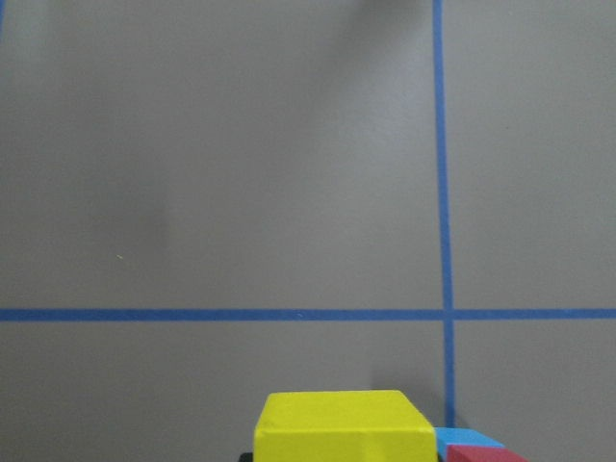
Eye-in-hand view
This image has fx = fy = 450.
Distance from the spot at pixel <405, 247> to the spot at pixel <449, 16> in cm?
23.9 cm
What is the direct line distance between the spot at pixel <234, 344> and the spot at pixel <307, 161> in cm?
16.8 cm
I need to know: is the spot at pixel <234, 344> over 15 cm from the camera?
yes
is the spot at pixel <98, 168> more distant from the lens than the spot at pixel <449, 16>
no
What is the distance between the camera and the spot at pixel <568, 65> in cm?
46.4 cm
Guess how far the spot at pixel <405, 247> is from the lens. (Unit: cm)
40.3 cm
